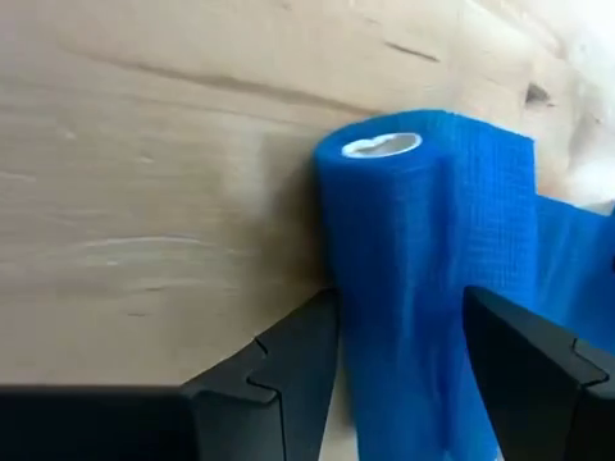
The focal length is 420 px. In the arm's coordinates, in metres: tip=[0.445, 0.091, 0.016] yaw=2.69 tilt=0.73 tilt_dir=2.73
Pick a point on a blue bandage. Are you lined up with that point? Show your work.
Blue bandage: at (428, 243)
Going straight down, the gripper lands at: (405, 306)
Gap right in the image ≈ 0.008 m
Gap up in the image ≈ 0.016 m
Image right, in the arm's axes = (cos(yaw), sin(yaw)) = (cos(2.69), sin(2.69)) = (-0.900, 0.436)
Image up, in the arm's axes = (-sin(yaw), cos(yaw)) = (-0.436, -0.900)
Move = gap right × image right + gap up × image up = 0.008 × (-0.900, 0.436) + 0.016 × (-0.436, -0.900) = (-0.014, -0.011) m
Goal = tip + move = (0.445, 0.091) + (-0.014, -0.011) = (0.431, 0.080) m
Length of the move = √((-0.014)² + (-0.011)²) = 0.018 m
Lined up (within 0.02 m)? 0.018 < 0.02, so yes
